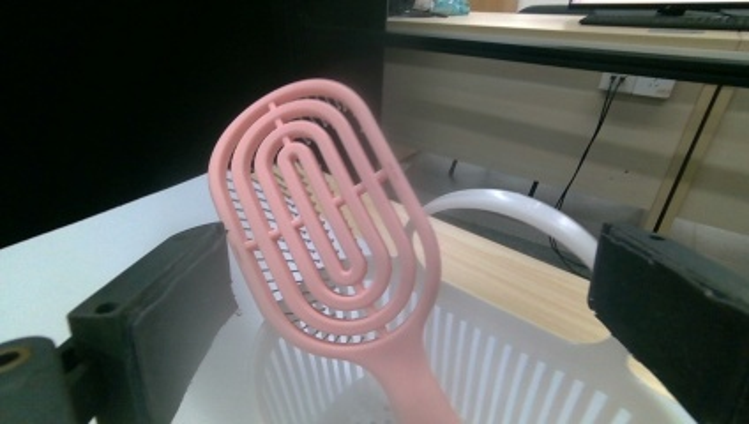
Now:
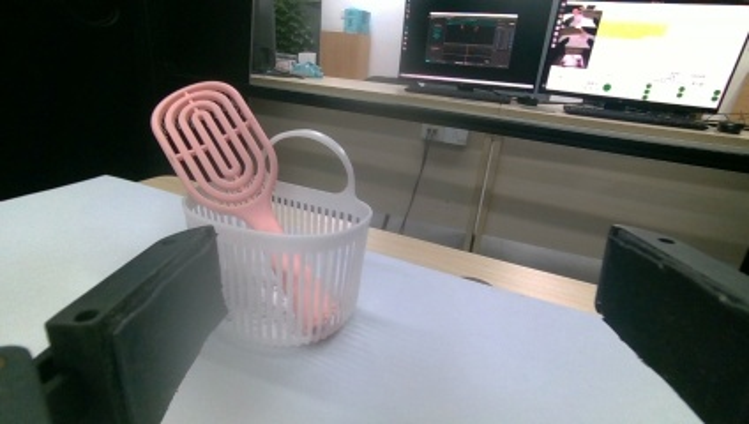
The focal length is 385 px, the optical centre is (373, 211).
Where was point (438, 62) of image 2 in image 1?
out of view
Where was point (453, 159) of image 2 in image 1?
[645, 117]
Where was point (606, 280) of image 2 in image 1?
on the gripper
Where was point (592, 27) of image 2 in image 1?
out of view
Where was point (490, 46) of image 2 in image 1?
out of view
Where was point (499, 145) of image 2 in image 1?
[727, 98]
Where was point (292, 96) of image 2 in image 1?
[435, 42]
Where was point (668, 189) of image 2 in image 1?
out of view
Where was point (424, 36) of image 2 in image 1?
out of view
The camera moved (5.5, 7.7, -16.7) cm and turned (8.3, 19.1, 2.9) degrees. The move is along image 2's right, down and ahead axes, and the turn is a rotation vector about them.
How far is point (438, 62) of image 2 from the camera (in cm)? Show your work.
Match in image 1: out of view, so can't triangulate
Estimated depth ≈ 172.2 cm
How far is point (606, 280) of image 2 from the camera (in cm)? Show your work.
Match in image 1: it moves with the camera, so can't triangulate
Estimated depth ≈ 8.6 cm
